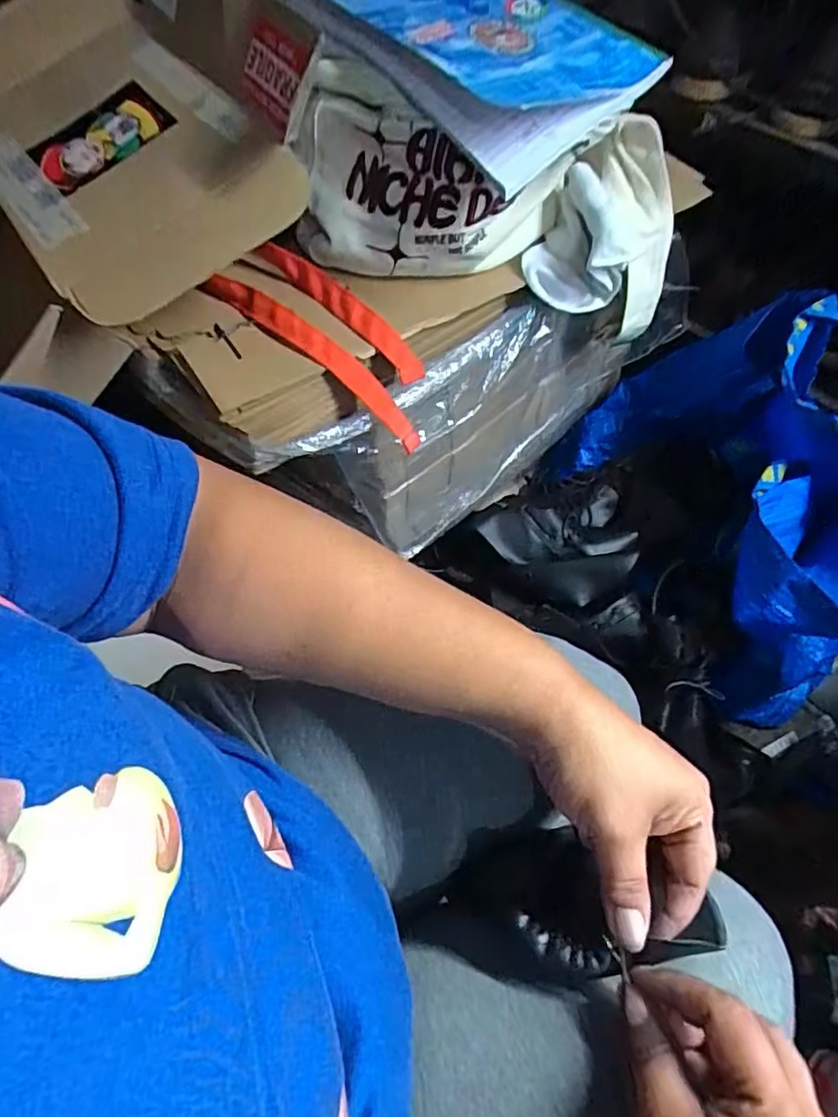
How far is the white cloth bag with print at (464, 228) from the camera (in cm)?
52.0
